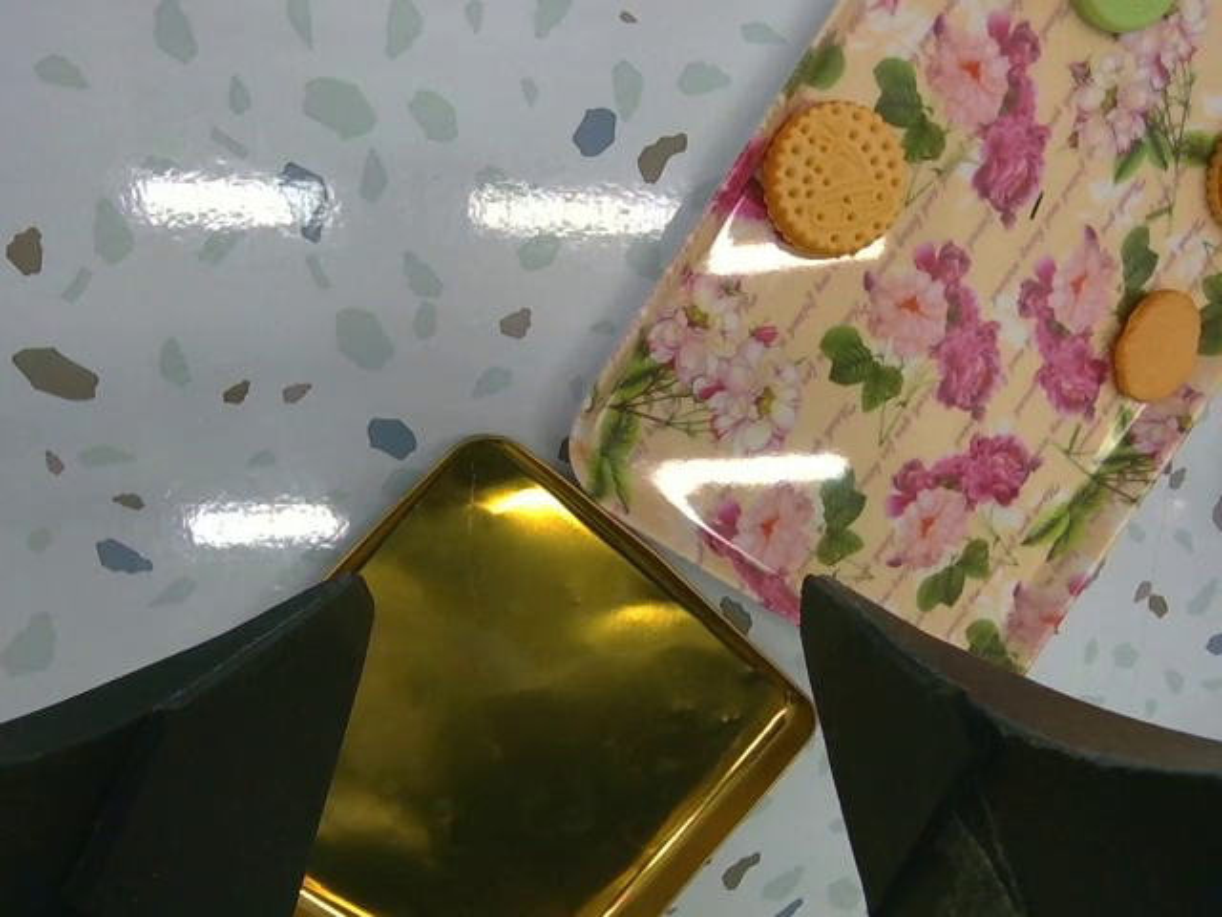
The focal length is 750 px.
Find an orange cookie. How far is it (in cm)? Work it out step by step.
Pixel: (1156, 348)
Edge pixels: (1158, 291), (1158, 400)
Span in the image = 400 - 291 = 109 px
Real span ≈ 4.3 cm
Distance = focal length · real span / span in the image = 750 · 4.3 / 109 = 29.6 cm
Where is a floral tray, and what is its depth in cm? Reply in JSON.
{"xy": [898, 419], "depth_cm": 27.1}
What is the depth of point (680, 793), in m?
0.285
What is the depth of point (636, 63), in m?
0.228
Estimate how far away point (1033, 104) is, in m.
0.259
